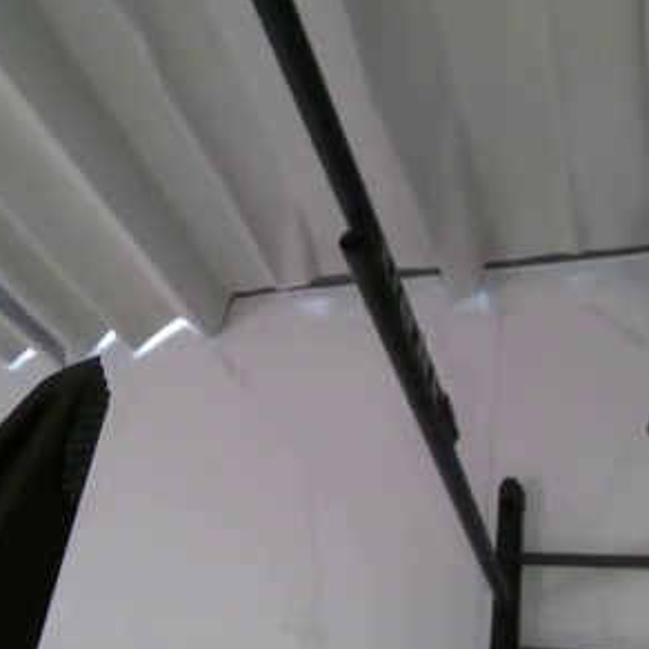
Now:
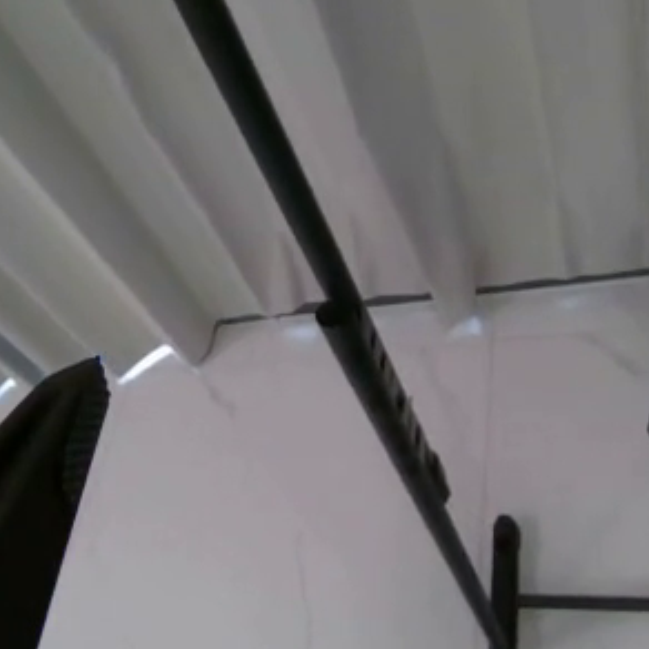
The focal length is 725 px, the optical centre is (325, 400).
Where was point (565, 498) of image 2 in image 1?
[569, 463]
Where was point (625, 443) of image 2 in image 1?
[627, 419]
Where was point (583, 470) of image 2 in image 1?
[587, 436]
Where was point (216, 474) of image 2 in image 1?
[230, 440]
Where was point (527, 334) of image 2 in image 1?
[535, 307]
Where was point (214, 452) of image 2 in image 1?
[228, 419]
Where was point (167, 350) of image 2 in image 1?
[183, 322]
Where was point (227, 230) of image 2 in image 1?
[244, 203]
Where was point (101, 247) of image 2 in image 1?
[121, 217]
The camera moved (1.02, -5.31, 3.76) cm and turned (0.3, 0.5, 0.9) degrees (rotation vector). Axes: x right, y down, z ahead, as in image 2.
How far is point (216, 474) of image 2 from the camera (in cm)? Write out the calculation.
Match in image 1: (230, 440)
Lens distortion: small
With the camera's turn undone = (230, 440) rotated by (-0.3, -0.5, -0.9) degrees = (224, 445)
Parallax in y = 445 - 474 = -29 px
Pixels from centre = 445 - 400 = 45 px
Depth = (focal length · move down - pixels from centre · move ahead) / parallax = (725 · (-5.31) - 45 · 3.76) / (-29) = (-3849.75 - 169.2) / (-29) = -4018.95 / (-29) = 138.6 cm
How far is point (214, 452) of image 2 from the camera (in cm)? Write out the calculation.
Match in image 1: (228, 419)
Lens distortion: small
With the camera's turn undone = (228, 419) rotated by (-0.3, -0.5, -0.9) degrees = (222, 424)
Parallax in y = 424 - 452 = -28 px
Pixels from centre = 424 - 400 = 24 px
Depth = (focal length · move down - pixels from centre · move ahead) / parallax = (725 · (-5.31) - 24 · 3.76) / (-28) = (-3849.75 - 90.24) / (-28) = -3939.99 / (-28) = 140.7 cm
